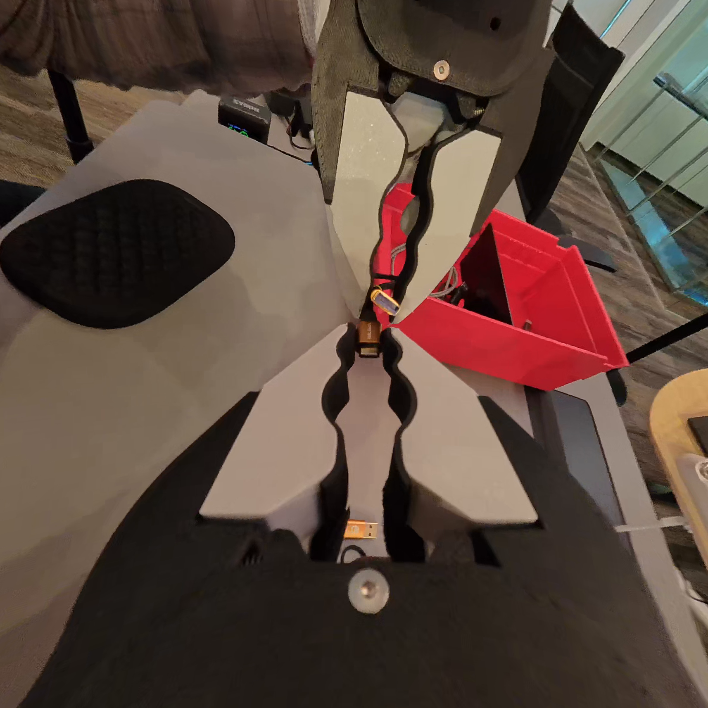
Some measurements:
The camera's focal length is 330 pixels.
Compare pixel (153, 416) with pixel (492, 198): which one is closer to the camera? pixel (492, 198)
What's the range from the camera to pixel (677, 353)? I need it in centimeters. Leave out the unit. 225.2
What distance separates pixel (525, 521) from the camera? I need it in centimeters. Leave out the unit. 6.1
What's the distance from my viewpoint to pixel (125, 285)? I need it in centimeters. Leave out the unit. 30.2
Could you estimate how far pixel (637, 331) is from the camera? I need it in centimeters. Leave out the unit. 221.7
Find the distance between pixel (249, 3) and the camera. I need it in centimeters. Leave out the unit. 20.7
Measure the straight-line distance from pixel (249, 3) to pixel (677, 353). I need it in centimeters. Leave out the unit. 312.4
